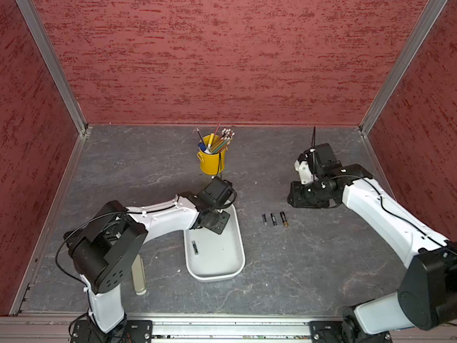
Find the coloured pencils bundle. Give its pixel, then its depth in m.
(216, 142), 1.006 m
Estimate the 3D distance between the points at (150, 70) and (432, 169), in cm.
97.1
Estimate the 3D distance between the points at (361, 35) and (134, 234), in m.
0.937
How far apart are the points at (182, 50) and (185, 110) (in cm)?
27.2
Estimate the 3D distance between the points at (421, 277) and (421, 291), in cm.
2.3
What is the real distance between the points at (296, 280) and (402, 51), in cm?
82.0
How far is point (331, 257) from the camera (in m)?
0.894
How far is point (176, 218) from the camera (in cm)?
59.8
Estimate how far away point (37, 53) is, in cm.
96.8
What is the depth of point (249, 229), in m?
0.954
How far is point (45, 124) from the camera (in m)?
1.006
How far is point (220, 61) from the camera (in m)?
1.028
